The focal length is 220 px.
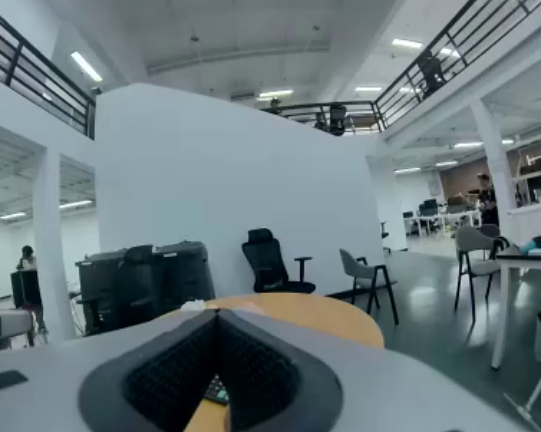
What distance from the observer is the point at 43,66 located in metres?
1.549

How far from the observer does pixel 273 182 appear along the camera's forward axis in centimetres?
282.8

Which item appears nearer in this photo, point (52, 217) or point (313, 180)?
point (52, 217)

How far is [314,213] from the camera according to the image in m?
2.912

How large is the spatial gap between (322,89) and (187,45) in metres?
4.664

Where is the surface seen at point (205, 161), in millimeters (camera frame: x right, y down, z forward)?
(-830, -720, 2688)

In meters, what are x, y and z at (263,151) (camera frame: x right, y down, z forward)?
(-0.078, -0.859, 2.832)

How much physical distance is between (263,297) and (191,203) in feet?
5.991

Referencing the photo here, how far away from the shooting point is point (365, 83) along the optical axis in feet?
22.328

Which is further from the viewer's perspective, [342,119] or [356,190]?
[342,119]

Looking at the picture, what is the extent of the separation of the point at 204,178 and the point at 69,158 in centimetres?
182.9

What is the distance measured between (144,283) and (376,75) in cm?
850.2

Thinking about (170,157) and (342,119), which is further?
(342,119)

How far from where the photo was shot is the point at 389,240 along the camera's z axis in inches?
232.24

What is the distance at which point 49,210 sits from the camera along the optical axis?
157.2cm

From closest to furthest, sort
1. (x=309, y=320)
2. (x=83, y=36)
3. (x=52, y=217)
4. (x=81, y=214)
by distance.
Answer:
(x=309, y=320)
(x=52, y=217)
(x=83, y=36)
(x=81, y=214)

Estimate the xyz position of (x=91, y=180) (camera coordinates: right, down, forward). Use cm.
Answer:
(-348.4, -70.1, 329.5)

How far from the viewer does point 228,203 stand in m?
2.707

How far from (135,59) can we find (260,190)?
5.100m

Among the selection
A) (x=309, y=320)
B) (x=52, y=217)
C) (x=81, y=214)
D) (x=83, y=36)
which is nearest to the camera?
(x=309, y=320)

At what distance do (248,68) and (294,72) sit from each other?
61.80 inches

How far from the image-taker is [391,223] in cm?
596.0

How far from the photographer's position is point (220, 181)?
2.706m
